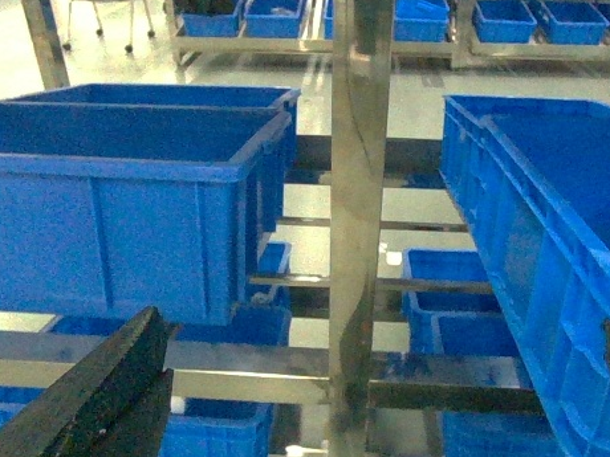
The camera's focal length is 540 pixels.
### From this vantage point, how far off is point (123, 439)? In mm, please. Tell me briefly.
That's 85 millimetres.

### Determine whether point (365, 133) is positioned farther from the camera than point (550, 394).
No

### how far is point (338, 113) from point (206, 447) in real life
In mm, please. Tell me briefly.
That's roughly 583 millimetres.

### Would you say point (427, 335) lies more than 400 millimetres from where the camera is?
Yes

